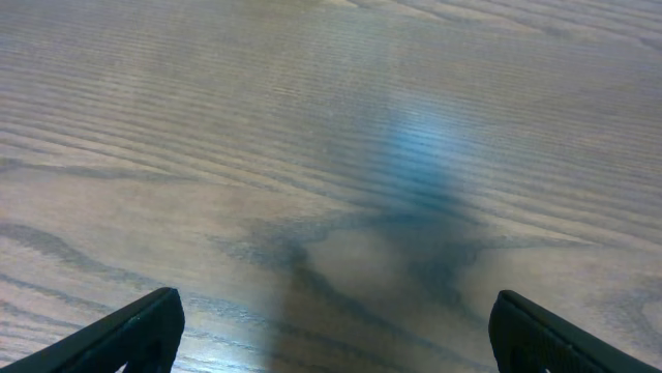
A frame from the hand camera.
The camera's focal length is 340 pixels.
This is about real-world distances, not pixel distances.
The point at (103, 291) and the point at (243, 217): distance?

About 3.4 inches.

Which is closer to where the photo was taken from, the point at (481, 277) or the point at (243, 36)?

The point at (481, 277).

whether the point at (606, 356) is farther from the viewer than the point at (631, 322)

Nope.

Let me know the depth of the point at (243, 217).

About 8.1 inches.

